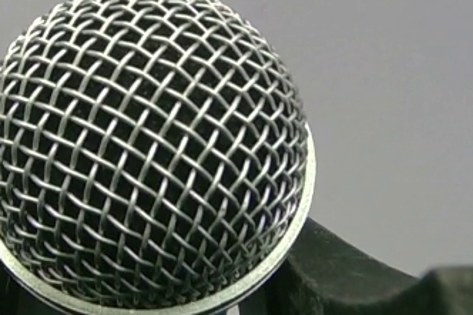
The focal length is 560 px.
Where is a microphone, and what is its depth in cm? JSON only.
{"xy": [143, 147], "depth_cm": 7.1}
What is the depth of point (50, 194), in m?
0.07
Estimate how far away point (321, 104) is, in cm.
49.7
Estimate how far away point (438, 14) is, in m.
0.43
